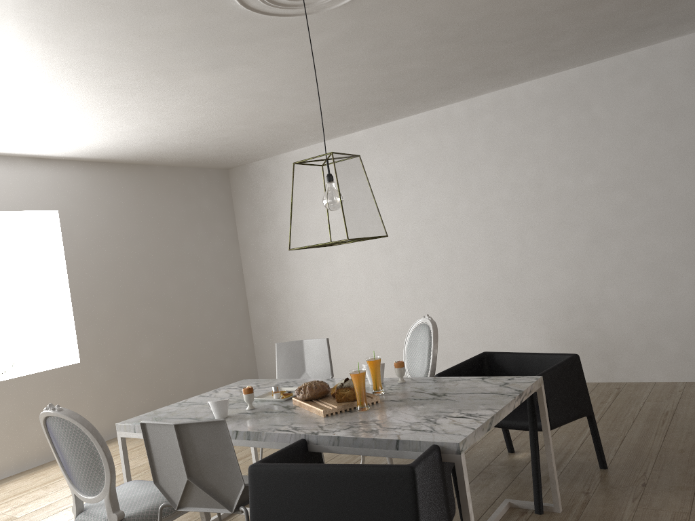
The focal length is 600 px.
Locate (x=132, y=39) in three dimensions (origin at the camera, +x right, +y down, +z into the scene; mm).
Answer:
(-1014, -1046, 2841)

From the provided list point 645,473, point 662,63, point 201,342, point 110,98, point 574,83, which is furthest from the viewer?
point 201,342

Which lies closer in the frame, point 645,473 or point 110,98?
point 645,473

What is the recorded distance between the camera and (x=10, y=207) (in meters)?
4.62

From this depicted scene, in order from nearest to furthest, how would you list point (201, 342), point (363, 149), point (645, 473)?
point (645, 473) → point (363, 149) → point (201, 342)

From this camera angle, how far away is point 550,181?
184 inches

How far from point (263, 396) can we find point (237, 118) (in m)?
2.38

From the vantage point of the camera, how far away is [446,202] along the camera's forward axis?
16.9 ft

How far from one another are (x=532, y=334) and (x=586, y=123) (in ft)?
5.51

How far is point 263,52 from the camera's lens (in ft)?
10.7

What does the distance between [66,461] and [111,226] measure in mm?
3377

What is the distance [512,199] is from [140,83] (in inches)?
115

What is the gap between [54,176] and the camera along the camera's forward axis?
4.94 metres

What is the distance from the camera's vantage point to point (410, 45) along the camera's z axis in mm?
3495

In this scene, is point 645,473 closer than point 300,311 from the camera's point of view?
Yes

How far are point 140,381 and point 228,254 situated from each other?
1666mm

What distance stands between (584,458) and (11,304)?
443cm

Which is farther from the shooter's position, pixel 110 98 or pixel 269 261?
pixel 269 261

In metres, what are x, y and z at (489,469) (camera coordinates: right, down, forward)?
(0.75, 1.09, 3.16)

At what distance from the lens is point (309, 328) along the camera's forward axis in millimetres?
6121

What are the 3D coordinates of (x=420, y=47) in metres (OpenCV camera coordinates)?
(0.43, -1.26, 3.55)

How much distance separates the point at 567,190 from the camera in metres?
4.59

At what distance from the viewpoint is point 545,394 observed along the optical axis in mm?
2661
